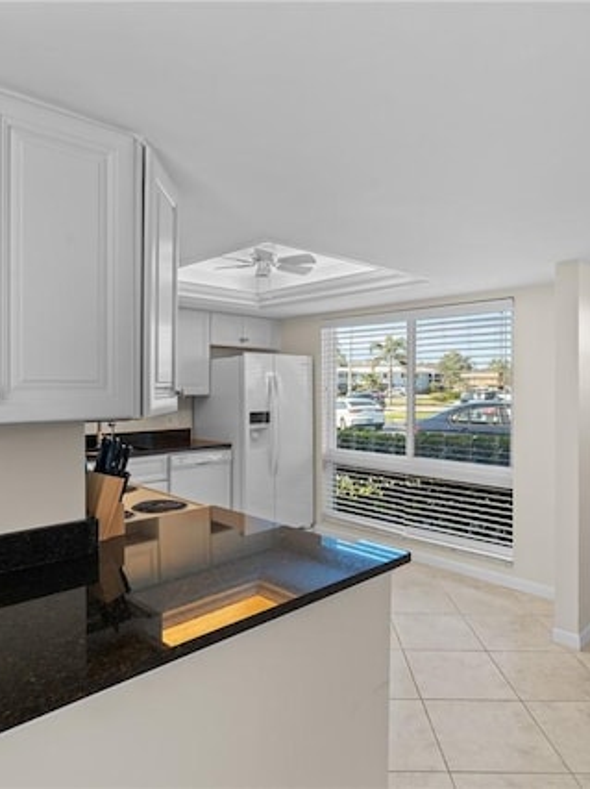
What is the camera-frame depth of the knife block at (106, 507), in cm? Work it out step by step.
Opposite edges: (105, 473), (105, 541)
Physical span across the line of sight ~ 23.2 cm
Span in pixels = 541 - 473 = 68 px
Focal length ~ 540 px
Depth = focal length * physical span / span in pixels = 540 * 23.2 / 68 = 184.2 cm
